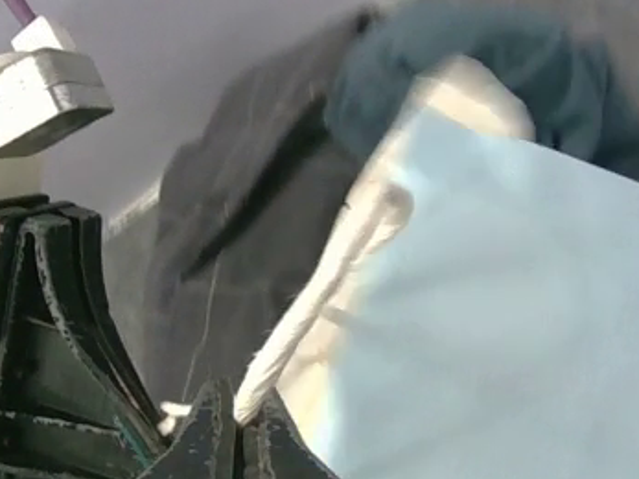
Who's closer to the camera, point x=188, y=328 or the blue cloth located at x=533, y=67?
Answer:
the blue cloth located at x=533, y=67
